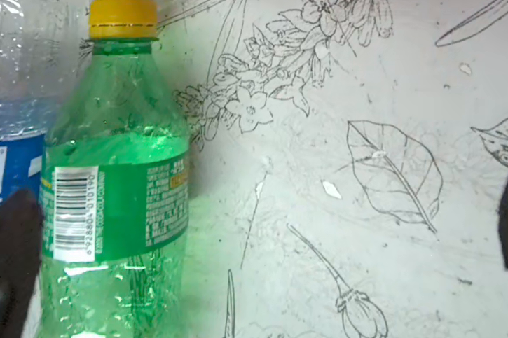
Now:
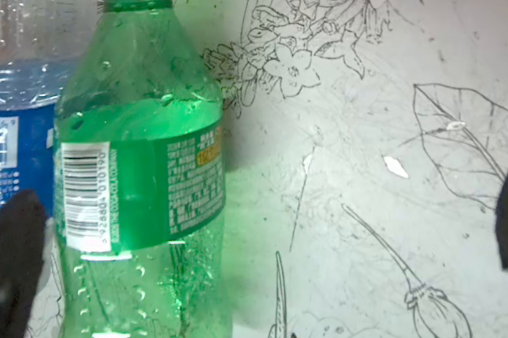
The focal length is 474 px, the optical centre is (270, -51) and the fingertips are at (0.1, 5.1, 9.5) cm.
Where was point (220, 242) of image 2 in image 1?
[180, 262]
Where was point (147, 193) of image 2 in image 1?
[128, 210]
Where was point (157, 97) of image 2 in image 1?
[139, 129]
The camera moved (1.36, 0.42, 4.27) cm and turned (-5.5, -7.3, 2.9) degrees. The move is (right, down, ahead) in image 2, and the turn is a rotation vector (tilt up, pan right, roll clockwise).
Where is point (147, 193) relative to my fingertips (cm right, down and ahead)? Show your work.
Same point in image 1: (128, 210)
Lens distortion: small
With the camera's turn undone = (128, 210) rotated by (5.5, 7.3, -2.9) degrees = (208, 152)
Disparity in x = 208 - 147 = 61 px
Pixels from centre = 208 - 270 = -62 px
Depth = (focal length × move right - pixels from centre × move ahead) / disparity = (474 × 1.36 - (-62) × 4.27) / 61 = (644.64 - (-264.74)) / 61 = 909.38 / 61 = 14.9 cm
Right of the camera ≈ -3.9 cm
Down from the camera ≈ 7.2 cm
From the fingertips = (right, down, depth) - fingertips = (-3.9, 7.2, 14.9) - (0.1, 5.1, 9.5) = (-4.0, 2.1, 5.4) cm
If I closed now, would that point be between the fingertips? no
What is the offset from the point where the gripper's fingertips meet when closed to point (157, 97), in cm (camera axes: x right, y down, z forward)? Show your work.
Same point in image 1: (139, 129)
Lens distortion: small
With the camera's turn undone = (139, 129) rotated by (5.5, 7.3, -2.9) degrees = (213, 79)
Disparity in x = 213 - 157 = 56 px
Pixels from centre = 213 - 270 = -57 px
Depth = (focal length × move right - pixels from centre × move ahead) / disparity = (474 × 1.36 - (-57) × 4.27) / 56 = (644.64 - (-243.39)) / 56 = 888.03 / 56 = 15.9 cm
Right of the camera ≈ -3.8 cm
Down from the camera ≈ 4.7 cm
From the fingertips = (right, down, depth) - fingertips = (-3.8, 4.7, 15.9) - (0.1, 5.1, 9.5) = (-3.9, -0.4, 6.4) cm
If I closed now, would that point be between the fingertips? no
